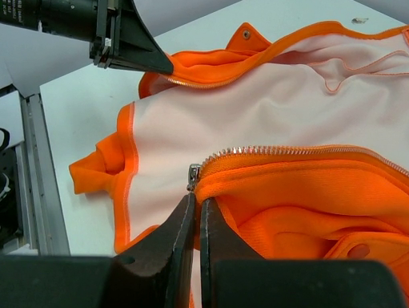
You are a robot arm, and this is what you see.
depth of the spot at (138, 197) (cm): 41
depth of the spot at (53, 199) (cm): 49
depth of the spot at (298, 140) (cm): 46
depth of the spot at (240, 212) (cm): 17
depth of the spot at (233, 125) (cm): 49
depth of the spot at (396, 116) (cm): 45
